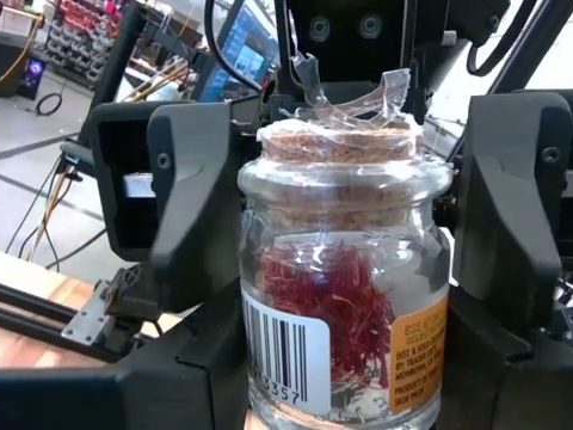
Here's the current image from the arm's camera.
[request] From the camera's point of view, is pixel (x=339, y=403) more than 0.1m away? (yes/no)
[reply] No.
[request] Pixel (x=248, y=238) and pixel (x=76, y=321): which is further from the camera?
[reply] It would be pixel (x=76, y=321).
[request] Which one is closer up, pixel (x=227, y=296) or the spice jar at pixel (x=342, y=281)?
[reply] The spice jar at pixel (x=342, y=281) sits closer.
[request] Let me know whether pixel (x=421, y=354) is farther from the camera than 0.03m. (yes/no)
[reply] Yes.
[request] the depth at pixel (x=377, y=29) (m)?
[reply] I'd say 0.138m.
[request] Has pixel (x=112, y=339) got more than 2m of space between it and the camera? (yes/no)
[reply] No.
